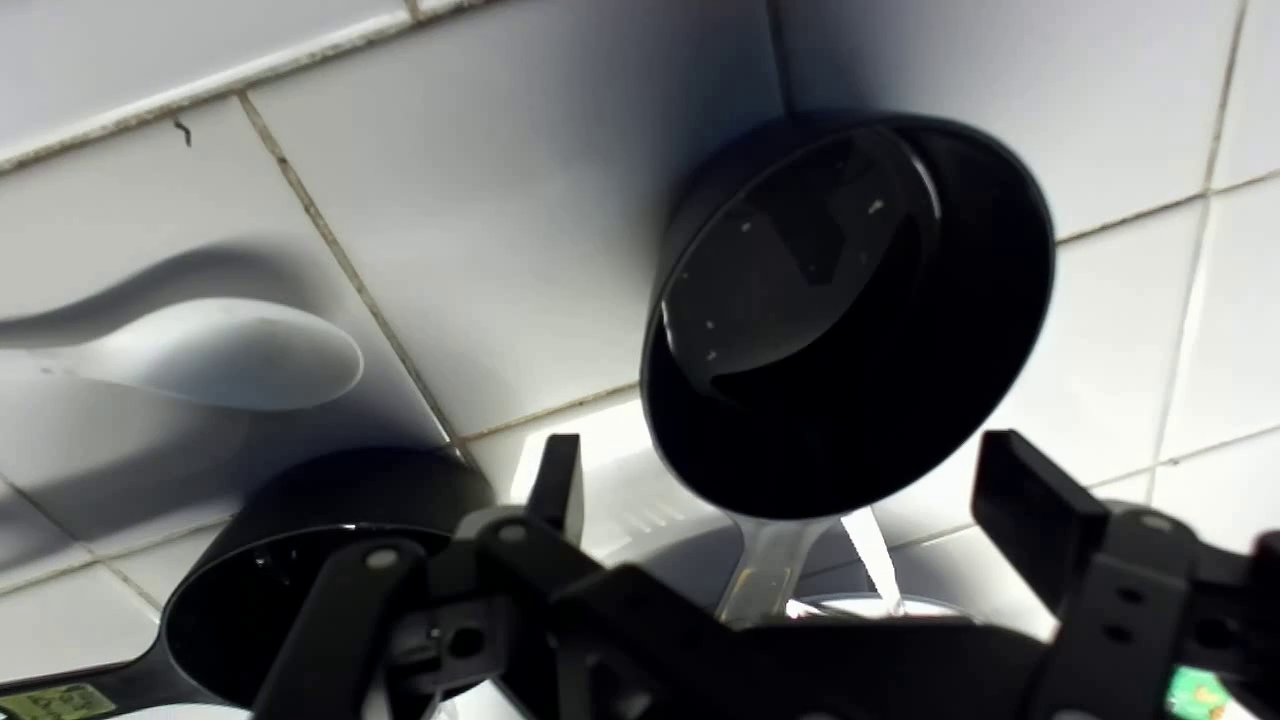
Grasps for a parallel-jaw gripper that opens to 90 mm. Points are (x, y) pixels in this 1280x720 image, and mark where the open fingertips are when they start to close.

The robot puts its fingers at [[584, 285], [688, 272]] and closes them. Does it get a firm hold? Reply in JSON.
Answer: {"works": true}

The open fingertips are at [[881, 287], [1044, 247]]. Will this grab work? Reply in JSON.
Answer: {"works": true}

